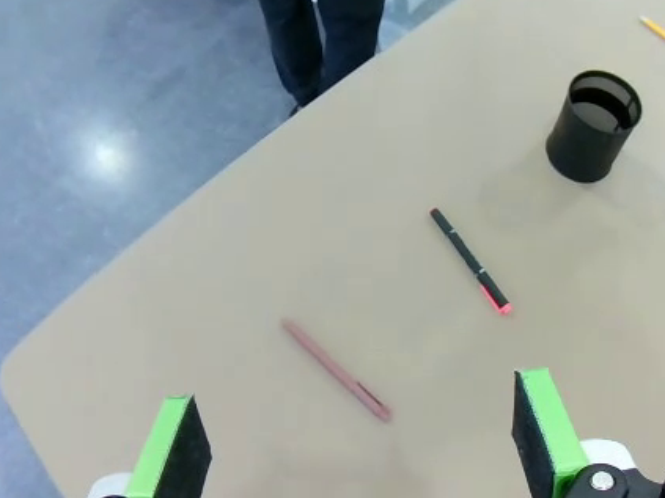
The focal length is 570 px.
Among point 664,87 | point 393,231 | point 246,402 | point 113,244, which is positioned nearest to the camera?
point 246,402

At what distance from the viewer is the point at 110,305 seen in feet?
1.935

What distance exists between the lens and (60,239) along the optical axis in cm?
171.1

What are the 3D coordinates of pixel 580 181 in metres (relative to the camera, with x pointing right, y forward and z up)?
(0.281, 0.604, 0.076)

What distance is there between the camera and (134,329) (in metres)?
0.577

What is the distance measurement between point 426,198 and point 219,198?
0.230 meters

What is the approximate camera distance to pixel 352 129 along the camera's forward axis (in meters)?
0.654

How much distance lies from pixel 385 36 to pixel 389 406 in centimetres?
153.3

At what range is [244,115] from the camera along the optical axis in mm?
1841

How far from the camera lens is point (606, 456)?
0.335 ft

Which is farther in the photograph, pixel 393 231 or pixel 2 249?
pixel 2 249

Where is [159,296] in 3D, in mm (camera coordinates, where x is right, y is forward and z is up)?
(-184, 590, -51)

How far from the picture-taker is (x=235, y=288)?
0.587 m

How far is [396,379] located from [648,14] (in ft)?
2.102

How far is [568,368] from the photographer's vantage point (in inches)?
20.61

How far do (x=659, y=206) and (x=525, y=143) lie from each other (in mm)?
175

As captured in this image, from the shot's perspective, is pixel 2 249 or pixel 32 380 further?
pixel 2 249

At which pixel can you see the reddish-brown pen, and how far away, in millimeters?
[335, 371], 540 millimeters
